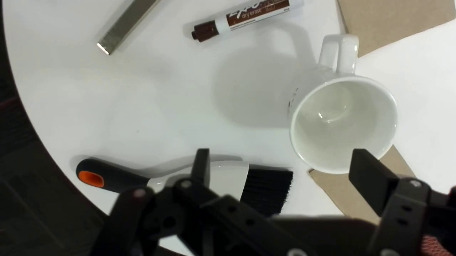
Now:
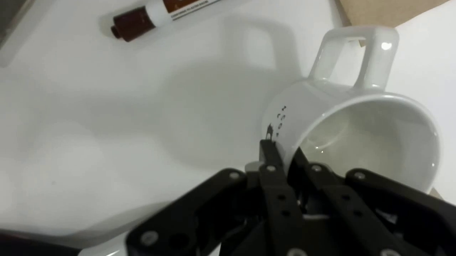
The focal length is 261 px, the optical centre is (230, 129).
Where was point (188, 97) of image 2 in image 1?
[234, 81]
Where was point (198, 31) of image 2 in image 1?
[246, 37]
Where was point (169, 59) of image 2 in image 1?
[224, 55]
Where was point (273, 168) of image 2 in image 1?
on the gripper
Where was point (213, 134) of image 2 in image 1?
[248, 109]
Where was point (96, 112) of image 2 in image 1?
[173, 86]
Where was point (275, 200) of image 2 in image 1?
on the gripper
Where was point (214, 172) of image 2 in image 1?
[246, 137]
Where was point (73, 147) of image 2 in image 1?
[155, 108]
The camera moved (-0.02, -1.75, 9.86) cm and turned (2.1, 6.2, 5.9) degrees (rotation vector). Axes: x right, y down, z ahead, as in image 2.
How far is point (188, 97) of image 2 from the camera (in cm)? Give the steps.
In image 1: (234, 81)
Lens distortion: small
Corrected for the turn = (234, 81) rotated by (-2.1, -6.2, -5.9) degrees = (201, 92)
Parallax in x = 201 - 188 = 13 px
Pixels from centre = 201 - 230 = -29 px
Depth = (focal length * move right - pixels from centre * move ahead) / parallax = (261 * (-0.02) - (-29) * 9.86) / 13 = (-5.22 - (-285.94)) / 13 = 280.72 / 13 = 21.6 cm
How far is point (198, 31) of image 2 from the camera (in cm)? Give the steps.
In image 1: (246, 37)
Lens distortion: small
Corrected for the turn = (246, 37) rotated by (-2.1, -6.2, -5.9) degrees = (209, 48)
Parallax in y = 48 - 31 = 17 px
Pixels from centre = 48 - 129 = -81 px
Depth = (focal length * move down - pixels from centre * move ahead) / parallax = (261 * (-1.75) - (-81) * 9.86) / 17 = (-456.75 - (-798.66)) / 17 = 341.91 / 17 = 20.1 cm
